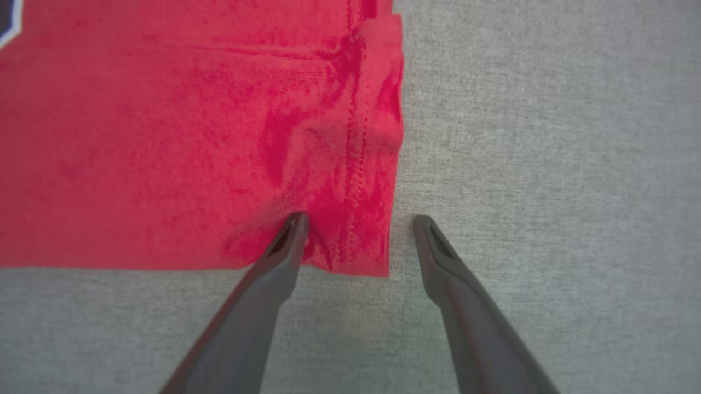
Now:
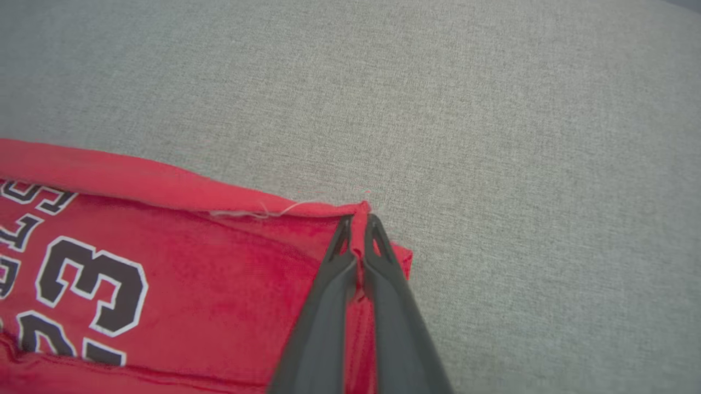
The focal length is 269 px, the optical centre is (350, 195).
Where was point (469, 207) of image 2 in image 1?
[523, 61]
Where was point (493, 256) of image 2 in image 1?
[558, 126]
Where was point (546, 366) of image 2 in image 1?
[619, 251]
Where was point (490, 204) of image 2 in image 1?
[549, 55]
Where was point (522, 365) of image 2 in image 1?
[595, 256]
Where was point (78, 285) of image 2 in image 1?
out of view
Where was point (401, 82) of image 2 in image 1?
out of view
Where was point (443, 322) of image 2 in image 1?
[503, 220]
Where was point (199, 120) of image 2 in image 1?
out of view
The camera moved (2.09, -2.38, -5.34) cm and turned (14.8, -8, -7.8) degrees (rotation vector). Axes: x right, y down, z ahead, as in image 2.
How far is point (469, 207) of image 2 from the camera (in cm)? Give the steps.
In image 1: (523, 61)
Lens distortion: small
Without the rotation = (523, 61) rotated by (-14.8, 8, 7.8) degrees = (577, 157)
Shift in x = 577 - 469 = 108 px
Pixels from centre = 577 - 350 = 227 px
Depth = (focal length * move right - pixels from centre * move ahead) / shift = (269 * 2.09 - 227 * (-5.34)) / 108 = (562.21 - (-1212.18)) / 108 = 1774.39 / 108 = 16.4 cm
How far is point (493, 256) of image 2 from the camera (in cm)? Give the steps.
In image 1: (558, 126)
Lens distortion: small
Without the rotation = (558, 126) rotated by (-14.8, 8, 7.8) degrees = (624, 227)
Shift in x = 624 - 493 = 131 px
Pixels from centre = 624 - 350 = 274 px
Depth = (focal length * move right - pixels from centre * move ahead) / shift = (269 * 2.09 - 274 * (-5.34)) / 131 = (562.21 - (-1463.16)) / 131 = 2025.37 / 131 = 15.5 cm
